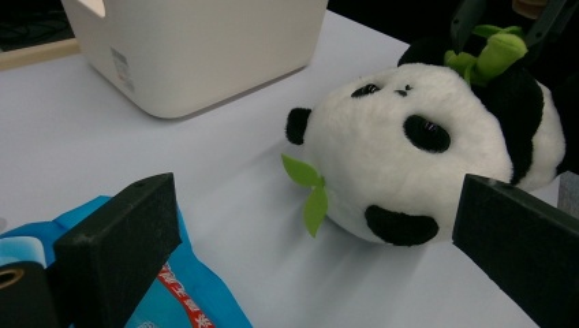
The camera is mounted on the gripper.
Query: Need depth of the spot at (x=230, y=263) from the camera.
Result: Roughly 20 cm.
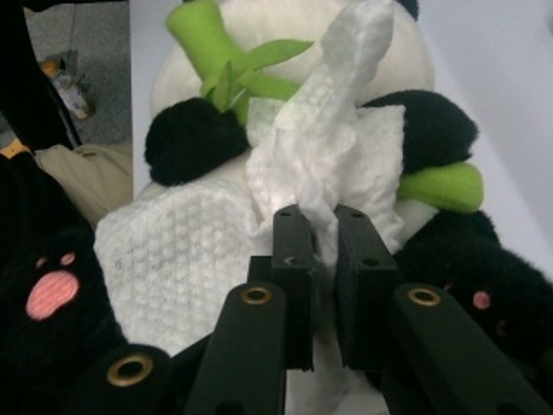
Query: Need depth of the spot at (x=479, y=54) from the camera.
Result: Roughly 28 cm.
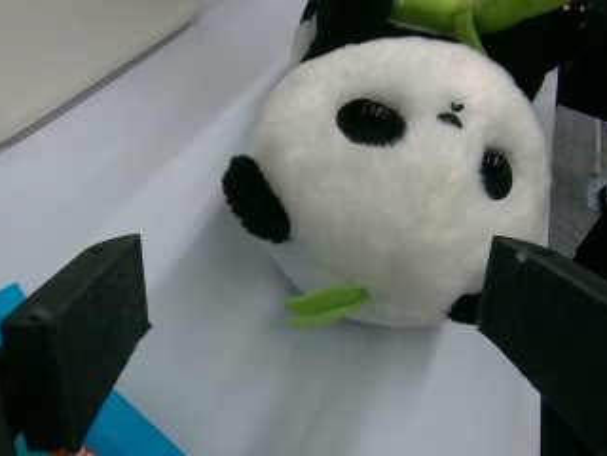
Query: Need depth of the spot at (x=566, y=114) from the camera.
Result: Roughly 168 cm.
